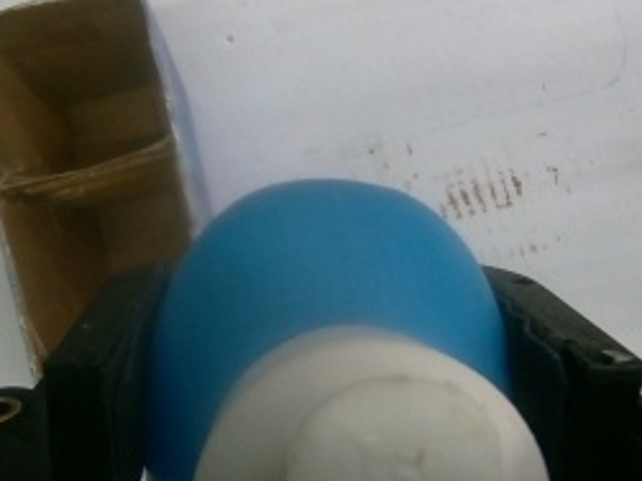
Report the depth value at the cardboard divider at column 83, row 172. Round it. Roughly 29 cm from the viewpoint.
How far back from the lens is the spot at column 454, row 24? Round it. 49 cm.
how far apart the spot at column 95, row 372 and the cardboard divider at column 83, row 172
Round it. Estimated: 25 cm.
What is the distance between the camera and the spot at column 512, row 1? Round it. 49 cm or so.
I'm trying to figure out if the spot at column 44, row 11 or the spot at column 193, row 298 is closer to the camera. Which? The spot at column 193, row 298 sits closer.
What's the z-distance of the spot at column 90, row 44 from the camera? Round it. About 35 cm from the camera.
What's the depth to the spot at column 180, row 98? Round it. About 37 cm from the camera.
